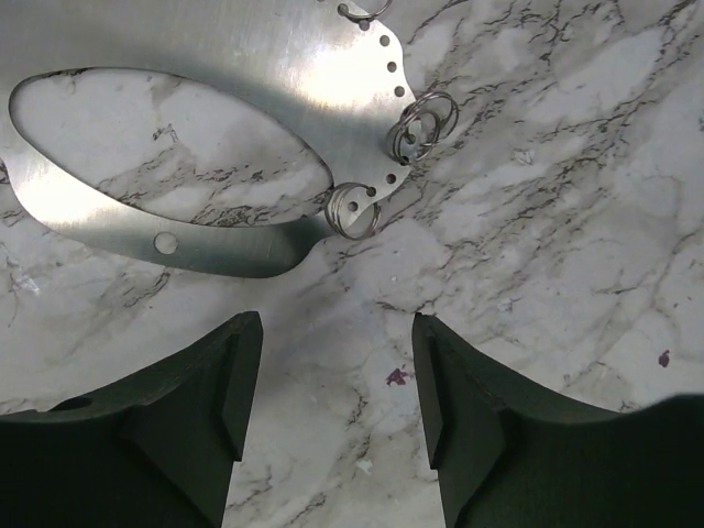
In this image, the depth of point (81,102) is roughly 153 mm.
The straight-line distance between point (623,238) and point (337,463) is 178 mm.
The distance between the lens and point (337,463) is 201 mm.
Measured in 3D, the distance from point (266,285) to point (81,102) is 94 mm.
